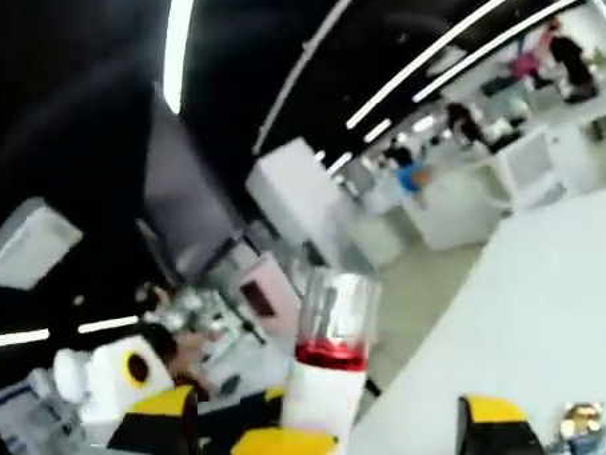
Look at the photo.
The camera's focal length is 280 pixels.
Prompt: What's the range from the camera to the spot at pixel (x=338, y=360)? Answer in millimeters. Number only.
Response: 120

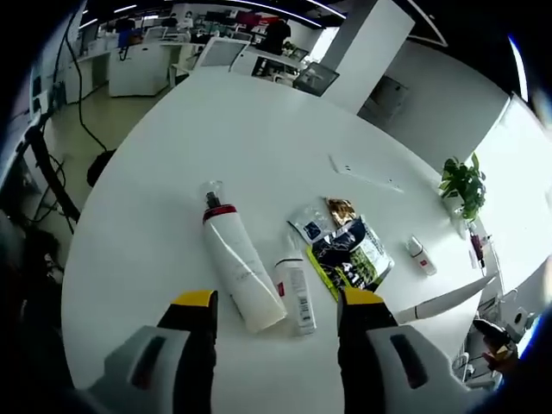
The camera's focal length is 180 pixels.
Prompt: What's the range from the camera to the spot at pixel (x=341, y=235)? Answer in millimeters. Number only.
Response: 273

